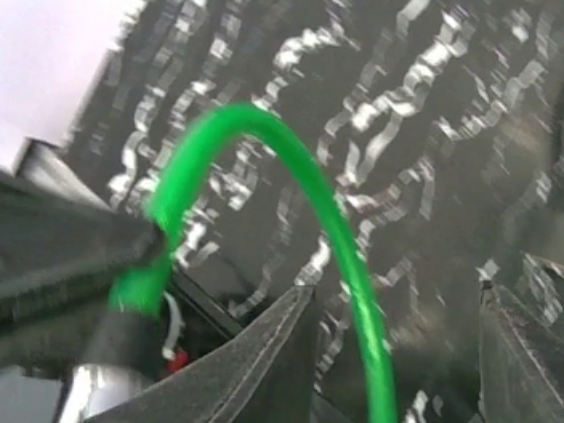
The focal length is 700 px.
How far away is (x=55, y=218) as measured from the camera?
0.19 meters

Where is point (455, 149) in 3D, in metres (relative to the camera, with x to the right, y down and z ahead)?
(0.119, -0.042, 0.460)

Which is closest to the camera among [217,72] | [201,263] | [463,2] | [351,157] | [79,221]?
[79,221]

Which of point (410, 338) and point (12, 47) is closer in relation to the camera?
point (410, 338)

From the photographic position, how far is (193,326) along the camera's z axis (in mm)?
585

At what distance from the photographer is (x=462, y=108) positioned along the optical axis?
0.46 m

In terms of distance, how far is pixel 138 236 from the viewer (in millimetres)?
180

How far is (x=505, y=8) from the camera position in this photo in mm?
459

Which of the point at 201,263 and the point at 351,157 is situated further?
the point at 201,263

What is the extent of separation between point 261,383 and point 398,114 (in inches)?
16.60

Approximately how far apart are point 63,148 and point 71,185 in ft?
0.17

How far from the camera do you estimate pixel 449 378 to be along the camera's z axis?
1.394 feet

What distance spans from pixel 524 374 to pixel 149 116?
63.4cm

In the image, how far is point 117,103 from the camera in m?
0.74

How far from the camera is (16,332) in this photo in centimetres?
18.0

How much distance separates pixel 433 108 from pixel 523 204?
0.337ft

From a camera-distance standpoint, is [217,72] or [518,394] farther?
[217,72]

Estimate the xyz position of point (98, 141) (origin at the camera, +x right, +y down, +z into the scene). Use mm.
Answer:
(-180, -71, 746)

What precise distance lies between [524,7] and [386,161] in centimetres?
14.3

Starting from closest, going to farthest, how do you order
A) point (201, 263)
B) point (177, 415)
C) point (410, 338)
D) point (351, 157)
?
point (177, 415) < point (410, 338) < point (351, 157) < point (201, 263)

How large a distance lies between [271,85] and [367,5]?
10.7 centimetres

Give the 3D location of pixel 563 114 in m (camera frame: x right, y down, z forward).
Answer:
(0.176, -0.061, 0.413)

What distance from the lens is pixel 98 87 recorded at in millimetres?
770
